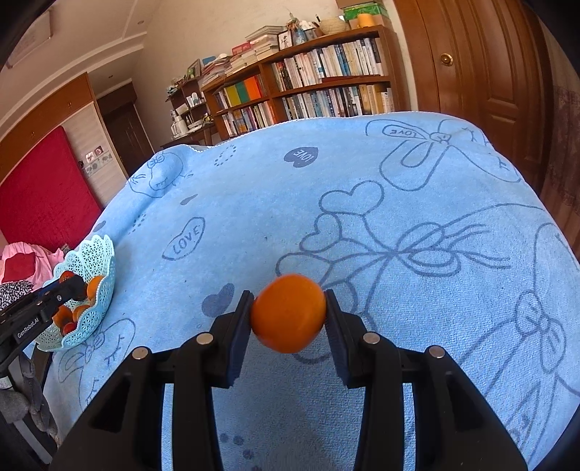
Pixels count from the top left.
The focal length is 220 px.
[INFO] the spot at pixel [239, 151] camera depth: 46.5 cm
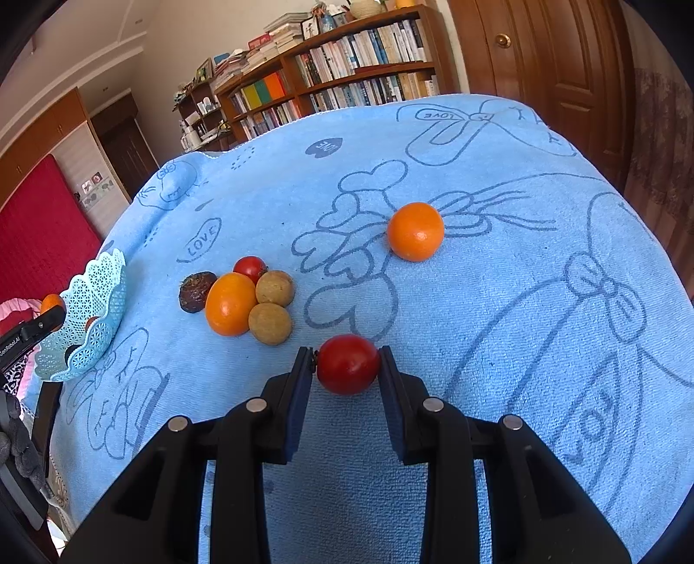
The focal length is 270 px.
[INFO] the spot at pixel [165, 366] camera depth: 17.5 cm
